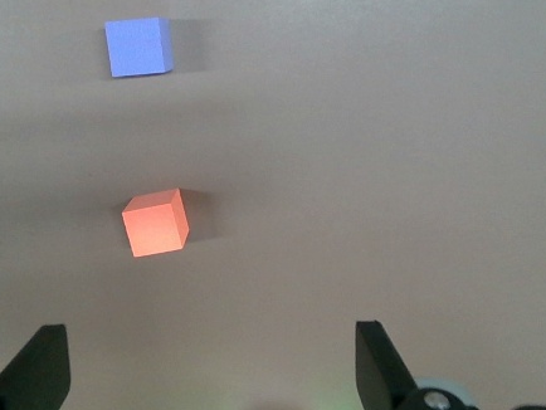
Pulling the orange block at pixel (x=156, y=223) to centre it in the picture: is the leading edge its right or left side?
right
In the camera's view, shifting the gripper which way, right or left, would widen the sideways gap to the orange block at pixel (x=156, y=223)?
right
